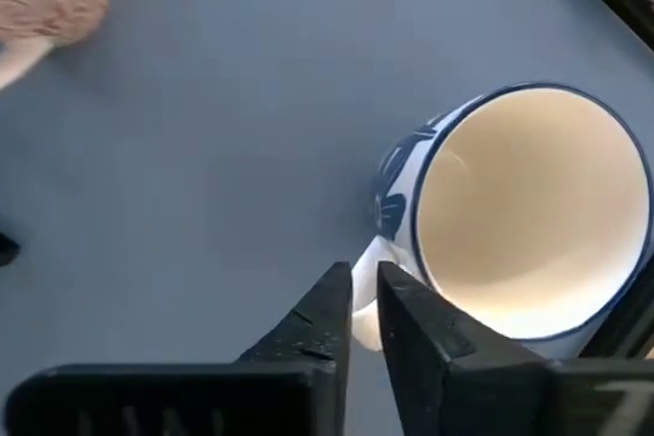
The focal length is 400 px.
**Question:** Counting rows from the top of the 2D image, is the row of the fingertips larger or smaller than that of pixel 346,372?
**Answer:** The row number is smaller for the fingertips.

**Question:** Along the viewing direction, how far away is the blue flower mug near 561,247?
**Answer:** Approximately 16.5 centimetres.

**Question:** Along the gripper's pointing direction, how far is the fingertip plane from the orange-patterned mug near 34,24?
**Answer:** About 8.5 centimetres, forward only.

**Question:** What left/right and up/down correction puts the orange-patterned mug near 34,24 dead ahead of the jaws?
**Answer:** Shift it 13.6 centimetres left and 7.4 centimetres up.

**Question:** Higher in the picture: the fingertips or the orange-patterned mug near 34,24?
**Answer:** The orange-patterned mug near 34,24 is higher in the picture.

